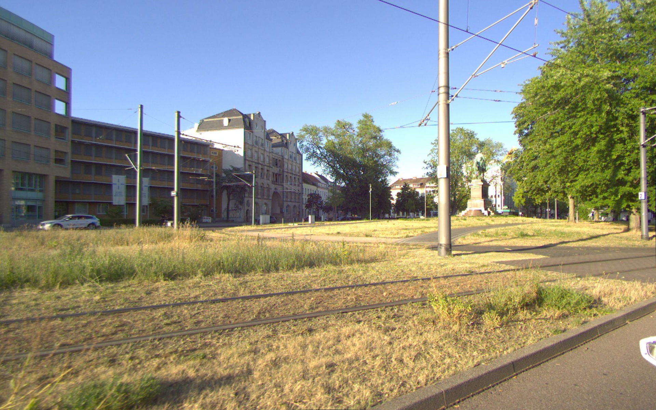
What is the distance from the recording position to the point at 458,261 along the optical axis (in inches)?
390

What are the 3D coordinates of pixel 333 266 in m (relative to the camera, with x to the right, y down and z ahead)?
(0.09, 1.48, 8.77)

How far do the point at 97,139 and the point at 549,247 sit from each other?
2521 inches

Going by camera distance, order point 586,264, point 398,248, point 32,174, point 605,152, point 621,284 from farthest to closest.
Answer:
point 32,174
point 605,152
point 398,248
point 586,264
point 621,284

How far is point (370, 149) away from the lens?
7061 centimetres

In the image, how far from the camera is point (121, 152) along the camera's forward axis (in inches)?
2336

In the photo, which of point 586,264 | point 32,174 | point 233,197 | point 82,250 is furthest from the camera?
point 233,197

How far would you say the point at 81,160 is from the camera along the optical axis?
5489 cm

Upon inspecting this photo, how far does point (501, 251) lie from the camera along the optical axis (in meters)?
12.5

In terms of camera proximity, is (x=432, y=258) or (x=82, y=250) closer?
(x=82, y=250)

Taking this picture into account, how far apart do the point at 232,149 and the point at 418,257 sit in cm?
7018

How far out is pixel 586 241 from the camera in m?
16.6

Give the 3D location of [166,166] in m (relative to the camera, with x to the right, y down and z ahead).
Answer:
(-31.28, -7.47, 64.30)

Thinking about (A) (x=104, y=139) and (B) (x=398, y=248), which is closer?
(B) (x=398, y=248)

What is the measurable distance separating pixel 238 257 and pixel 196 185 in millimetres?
66102

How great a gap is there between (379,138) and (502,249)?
200 feet

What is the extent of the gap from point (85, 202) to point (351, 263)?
61.6 meters

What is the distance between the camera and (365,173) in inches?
2562

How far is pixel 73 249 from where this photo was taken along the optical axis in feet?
25.9

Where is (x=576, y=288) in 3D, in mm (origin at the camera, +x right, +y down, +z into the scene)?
(4585, 1448, 6266)

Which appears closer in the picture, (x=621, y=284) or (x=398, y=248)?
(x=621, y=284)

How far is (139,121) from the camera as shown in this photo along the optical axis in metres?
30.8

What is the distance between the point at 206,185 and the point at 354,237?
6011 cm
